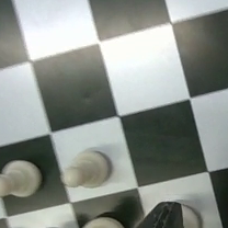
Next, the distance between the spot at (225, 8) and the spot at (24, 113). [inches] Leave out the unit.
3.8
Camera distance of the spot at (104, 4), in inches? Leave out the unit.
8.1
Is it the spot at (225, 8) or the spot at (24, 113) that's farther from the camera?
spot at (24, 113)
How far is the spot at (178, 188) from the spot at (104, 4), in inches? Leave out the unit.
3.2
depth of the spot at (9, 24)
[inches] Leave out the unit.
8.7
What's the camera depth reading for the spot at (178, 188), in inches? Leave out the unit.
7.9
